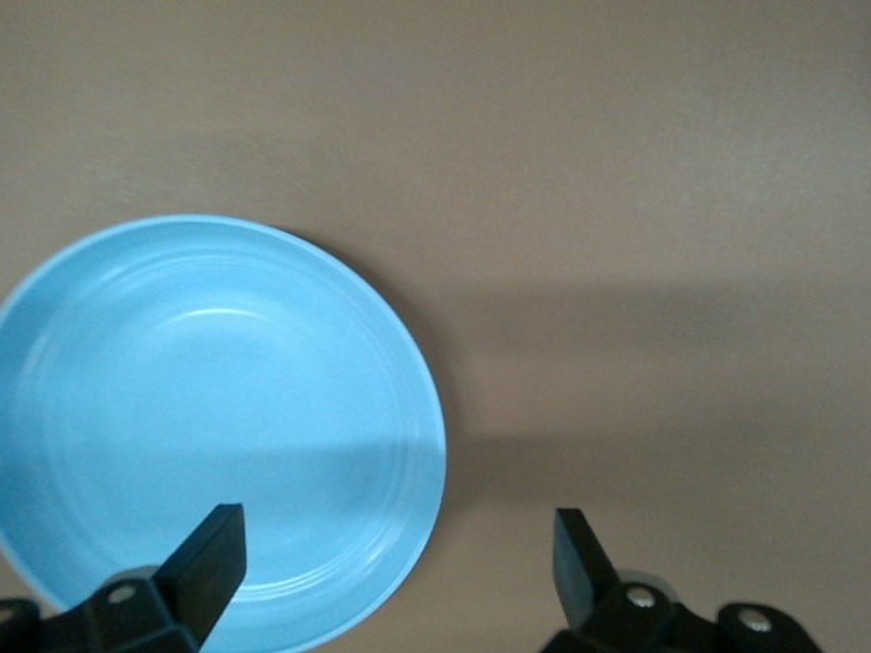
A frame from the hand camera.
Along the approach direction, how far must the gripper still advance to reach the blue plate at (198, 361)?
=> ~74 mm.
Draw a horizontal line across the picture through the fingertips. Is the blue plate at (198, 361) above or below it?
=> Above.
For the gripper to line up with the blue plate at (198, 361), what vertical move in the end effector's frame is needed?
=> Up 37 mm.
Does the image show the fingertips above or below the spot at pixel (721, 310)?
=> Below.
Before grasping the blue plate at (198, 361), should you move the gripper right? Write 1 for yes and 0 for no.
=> 0
